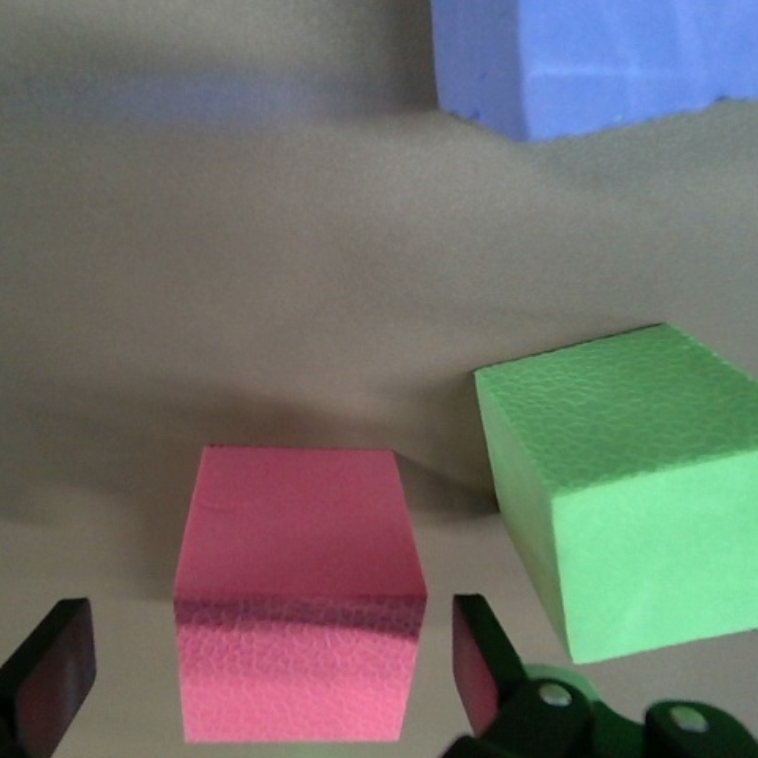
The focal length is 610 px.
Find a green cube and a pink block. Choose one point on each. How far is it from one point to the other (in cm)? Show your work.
Green cube: pixel (656, 474), depth ≈ 12.7 cm
Pink block: pixel (302, 591), depth ≈ 13.9 cm
Gap in the image plane ≈ 7.9 cm
Depth gap = 13.9 - 12.7 = 1.2 cm
Distance = √(gap in the image plane² + depth gap²) = √(7.9² + 1.2²) = 8.0 cm
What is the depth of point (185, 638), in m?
0.141
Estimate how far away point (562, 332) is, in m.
0.175
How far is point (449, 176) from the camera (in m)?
0.153
